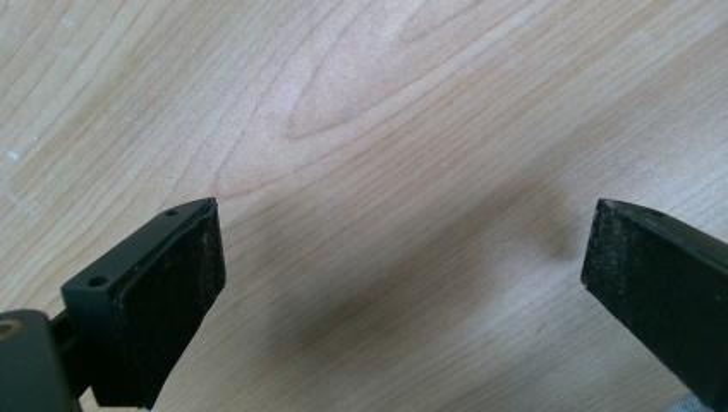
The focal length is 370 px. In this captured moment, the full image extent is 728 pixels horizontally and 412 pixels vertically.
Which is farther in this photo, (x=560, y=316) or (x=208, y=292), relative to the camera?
(x=560, y=316)

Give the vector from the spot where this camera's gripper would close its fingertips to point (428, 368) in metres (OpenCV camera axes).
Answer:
(0.009, 0.047, 0.000)

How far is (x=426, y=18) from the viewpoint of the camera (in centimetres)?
9.5

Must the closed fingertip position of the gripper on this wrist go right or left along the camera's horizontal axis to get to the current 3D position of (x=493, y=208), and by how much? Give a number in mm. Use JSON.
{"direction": "right", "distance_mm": 25}

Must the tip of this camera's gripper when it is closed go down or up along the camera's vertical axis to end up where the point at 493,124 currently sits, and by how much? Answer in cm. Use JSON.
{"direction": "up", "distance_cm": 2.3}

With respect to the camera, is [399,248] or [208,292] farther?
[399,248]

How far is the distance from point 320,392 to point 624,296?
3.48 inches

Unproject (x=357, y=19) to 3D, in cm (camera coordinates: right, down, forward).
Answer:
(-0.2, -4.9, 9.7)

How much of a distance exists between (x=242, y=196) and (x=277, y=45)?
0.043m

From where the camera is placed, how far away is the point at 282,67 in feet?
0.331

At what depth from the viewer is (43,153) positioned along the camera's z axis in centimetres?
11.3

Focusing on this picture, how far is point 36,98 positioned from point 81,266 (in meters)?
0.052

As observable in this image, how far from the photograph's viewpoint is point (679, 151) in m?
0.094

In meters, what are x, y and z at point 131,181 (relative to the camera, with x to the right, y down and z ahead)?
(-0.070, -0.008, 0.111)

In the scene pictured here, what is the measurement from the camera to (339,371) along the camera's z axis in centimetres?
11.5

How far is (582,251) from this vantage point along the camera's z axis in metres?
0.101

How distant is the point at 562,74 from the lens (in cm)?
9.4

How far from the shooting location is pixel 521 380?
10.9 centimetres

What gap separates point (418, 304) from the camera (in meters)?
0.108

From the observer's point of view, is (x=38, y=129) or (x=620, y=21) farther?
(x=38, y=129)

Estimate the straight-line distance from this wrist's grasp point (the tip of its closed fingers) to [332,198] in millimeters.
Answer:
20

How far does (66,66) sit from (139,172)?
36 millimetres

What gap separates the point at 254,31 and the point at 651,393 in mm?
151

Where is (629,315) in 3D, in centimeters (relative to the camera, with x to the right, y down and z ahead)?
(5.4, 2.2, 7.6)

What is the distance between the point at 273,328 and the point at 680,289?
100mm
